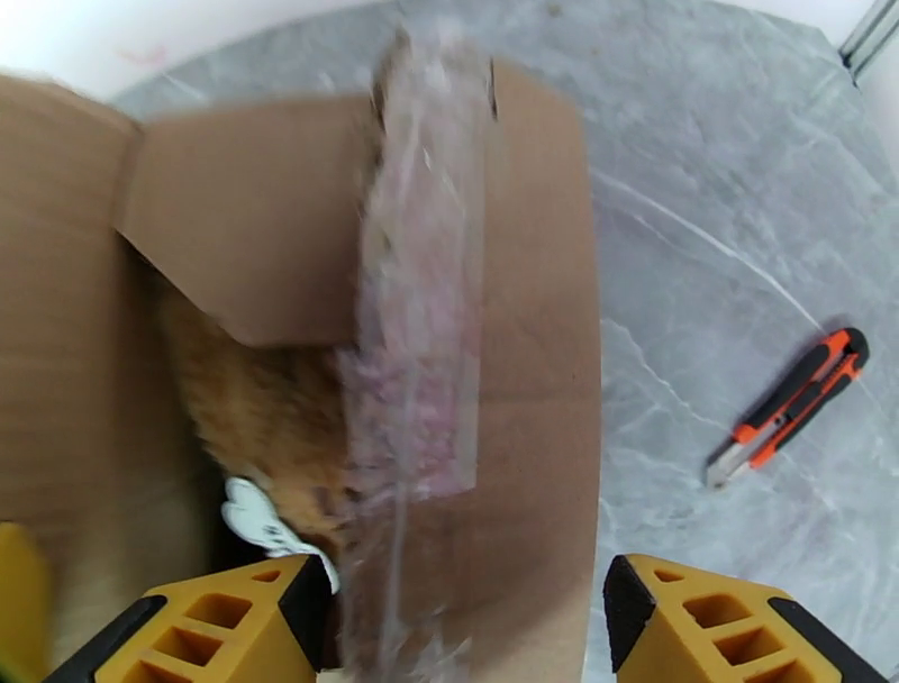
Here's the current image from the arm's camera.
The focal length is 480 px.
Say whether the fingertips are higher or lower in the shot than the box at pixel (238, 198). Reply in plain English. In the shot, the fingertips appear lower than the box at pixel (238, 198).
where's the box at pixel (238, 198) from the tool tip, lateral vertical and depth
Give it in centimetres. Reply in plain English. Getting the fingertips onto the box requires moving 5.8 cm left, 6.9 cm up and 5.0 cm forward.
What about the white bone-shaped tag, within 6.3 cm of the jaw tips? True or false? False.
